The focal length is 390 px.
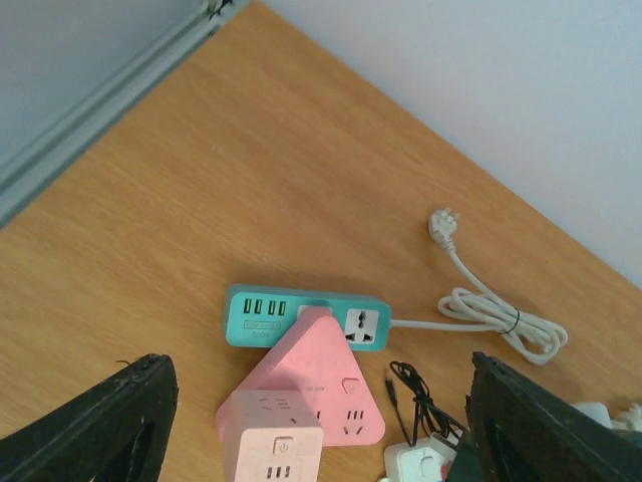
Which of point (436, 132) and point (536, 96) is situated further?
point (436, 132)

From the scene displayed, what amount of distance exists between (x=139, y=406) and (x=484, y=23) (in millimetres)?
491

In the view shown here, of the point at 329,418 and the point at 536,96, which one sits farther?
the point at 536,96

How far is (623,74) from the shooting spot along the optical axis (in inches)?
15.90

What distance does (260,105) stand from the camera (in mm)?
469

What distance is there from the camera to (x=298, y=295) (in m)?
0.36

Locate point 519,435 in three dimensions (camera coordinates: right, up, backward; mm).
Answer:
(36, -36, -70)

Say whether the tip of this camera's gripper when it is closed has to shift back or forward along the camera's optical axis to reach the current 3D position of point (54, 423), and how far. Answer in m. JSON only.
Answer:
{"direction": "back", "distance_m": 0.035}

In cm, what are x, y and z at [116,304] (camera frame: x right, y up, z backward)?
(-17.5, -5.8, -34.0)

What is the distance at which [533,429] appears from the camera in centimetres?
6.6

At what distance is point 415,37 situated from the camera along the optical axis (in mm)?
475

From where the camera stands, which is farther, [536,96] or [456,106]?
[456,106]

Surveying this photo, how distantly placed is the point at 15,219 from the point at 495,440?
393mm

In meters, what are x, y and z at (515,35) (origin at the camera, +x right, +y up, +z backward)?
(0.214, 0.219, -0.421)

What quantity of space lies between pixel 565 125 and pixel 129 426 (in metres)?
0.55

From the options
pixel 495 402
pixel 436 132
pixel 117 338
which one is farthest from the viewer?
pixel 436 132

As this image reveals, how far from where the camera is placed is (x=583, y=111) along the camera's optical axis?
0.45 m

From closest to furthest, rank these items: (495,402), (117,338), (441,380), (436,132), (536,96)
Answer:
(495,402) → (117,338) → (441,380) → (536,96) → (436,132)

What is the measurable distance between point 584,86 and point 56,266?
0.56 metres

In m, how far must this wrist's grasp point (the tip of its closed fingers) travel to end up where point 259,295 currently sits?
0.25

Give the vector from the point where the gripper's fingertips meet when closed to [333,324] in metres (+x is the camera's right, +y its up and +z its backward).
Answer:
(0.013, -0.040, -0.237)

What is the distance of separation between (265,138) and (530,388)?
421 millimetres

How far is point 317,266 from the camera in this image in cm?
42.5

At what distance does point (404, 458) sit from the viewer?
357mm

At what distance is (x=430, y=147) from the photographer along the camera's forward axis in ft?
1.82

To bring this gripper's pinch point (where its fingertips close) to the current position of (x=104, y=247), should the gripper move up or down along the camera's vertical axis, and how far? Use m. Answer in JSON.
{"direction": "up", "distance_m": 0.025}

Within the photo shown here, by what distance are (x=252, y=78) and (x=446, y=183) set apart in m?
0.29
